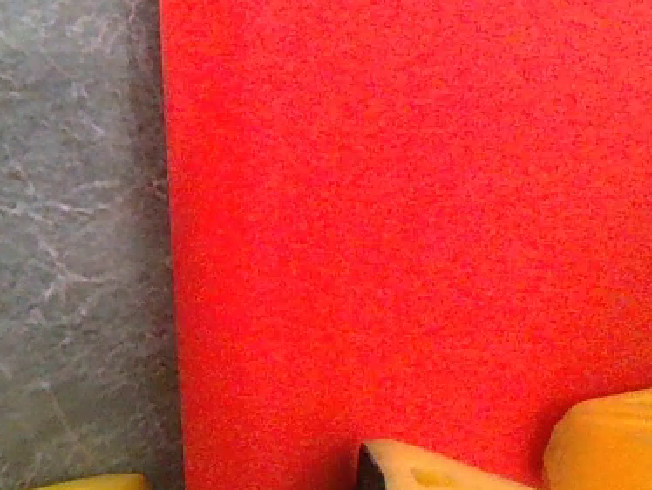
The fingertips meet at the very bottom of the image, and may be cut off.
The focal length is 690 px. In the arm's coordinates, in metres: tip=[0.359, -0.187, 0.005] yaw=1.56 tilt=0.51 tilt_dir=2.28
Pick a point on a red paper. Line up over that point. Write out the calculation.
Red paper: at (422, 0)
Going straight down, the gripper lands at: (251, 478)
Gap right in the picture ≈ 0.025 m
Gap up in the picture ≈ 0.065 m
Picture right, in the arm's axes = (cos(yaw), sin(yaw)) = (cos(1.56), sin(1.56)) = (0.011, 1.000)
Picture up, in the arm's axes = (-sin(yaw), cos(yaw)) = (-1.000, 0.011)
Move = gap right · picture right + gap up · picture up = 0.025 · (0.011, 1.000) + 0.065 · (-1.000, 0.011) = (-0.065, 0.026) m
Goal = tip + move = (0.359, -0.187) + (-0.065, 0.026) = (0.294, -0.161) m
Length of the move = √((-0.065)² + 0.026²) = 0.070 m
Lined up before the move (within 0.02 m)? 0.070 ≥ 0.02, so no
